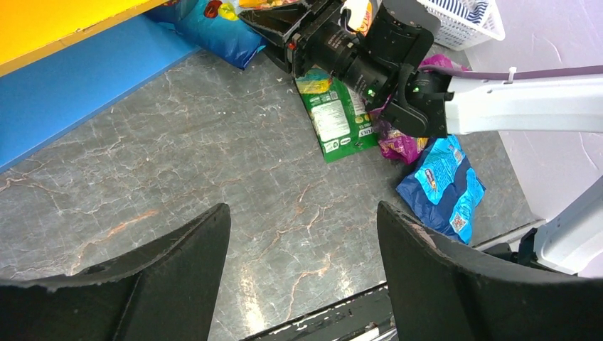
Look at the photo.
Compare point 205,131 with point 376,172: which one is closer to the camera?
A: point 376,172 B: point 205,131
B
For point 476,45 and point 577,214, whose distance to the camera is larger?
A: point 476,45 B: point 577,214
A
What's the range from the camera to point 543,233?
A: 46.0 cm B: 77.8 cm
A
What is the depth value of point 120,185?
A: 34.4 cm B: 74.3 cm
A
